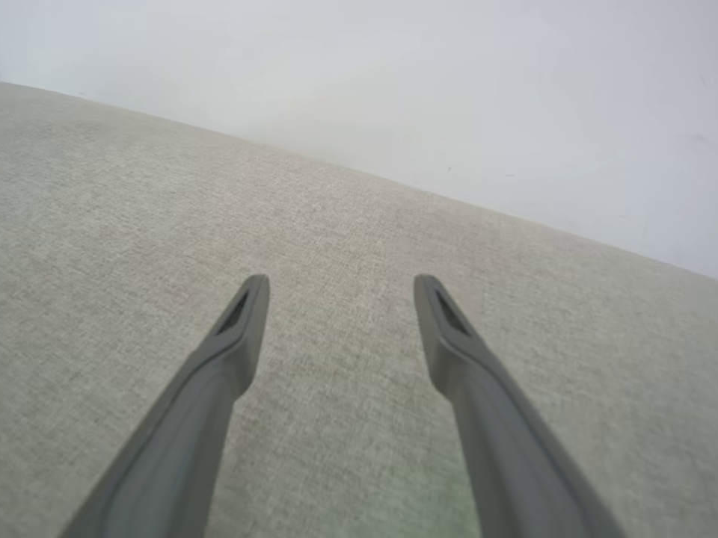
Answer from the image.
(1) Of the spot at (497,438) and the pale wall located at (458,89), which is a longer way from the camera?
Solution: The pale wall located at (458,89).
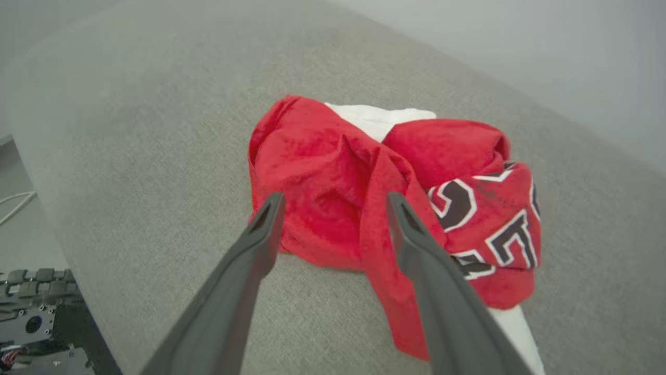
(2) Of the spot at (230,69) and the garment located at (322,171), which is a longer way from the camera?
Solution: The spot at (230,69).
